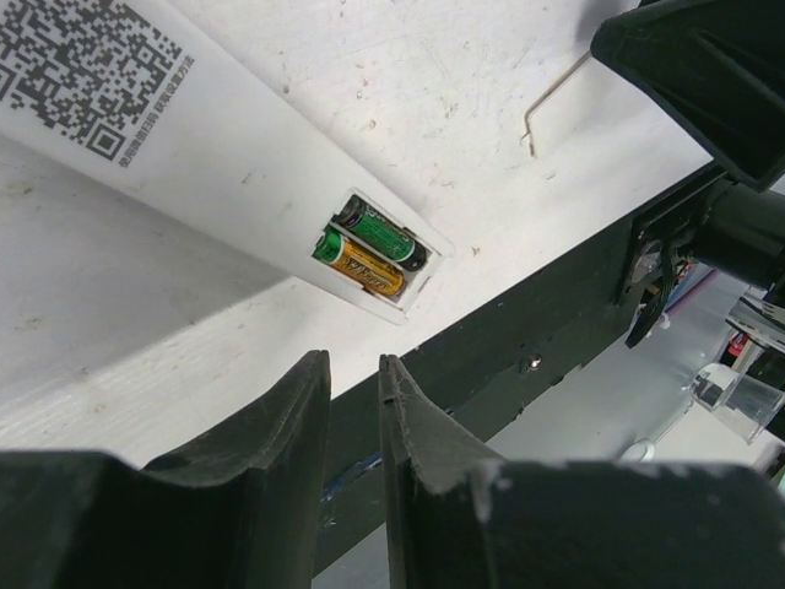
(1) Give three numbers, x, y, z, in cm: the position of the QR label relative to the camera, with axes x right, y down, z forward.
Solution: (-5.0, -4.1, 9.0)
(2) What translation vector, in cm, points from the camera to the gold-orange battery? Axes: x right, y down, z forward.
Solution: (-1.0, -1.5, 15.4)
